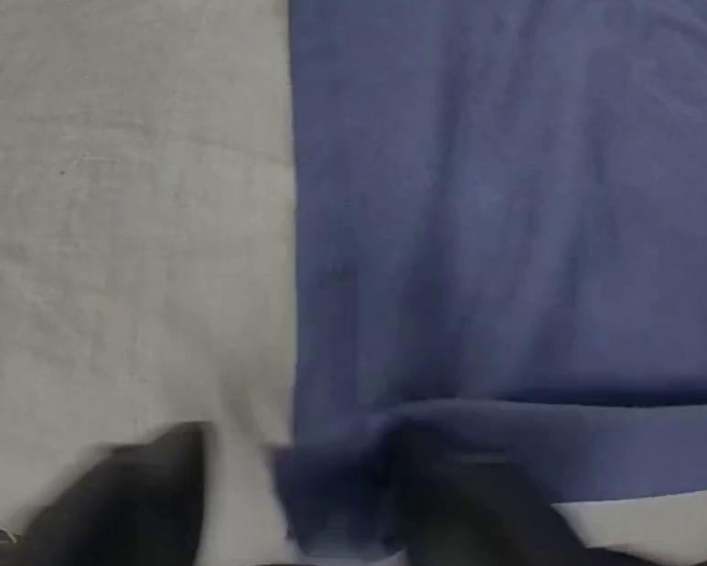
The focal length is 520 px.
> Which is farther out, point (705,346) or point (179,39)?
point (179,39)
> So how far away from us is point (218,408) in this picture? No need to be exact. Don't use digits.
sixteen centimetres
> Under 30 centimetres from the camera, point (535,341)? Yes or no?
yes
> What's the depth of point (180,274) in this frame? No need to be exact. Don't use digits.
seventeen centimetres
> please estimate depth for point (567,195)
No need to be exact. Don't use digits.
eighteen centimetres
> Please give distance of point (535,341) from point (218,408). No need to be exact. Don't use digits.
ten centimetres
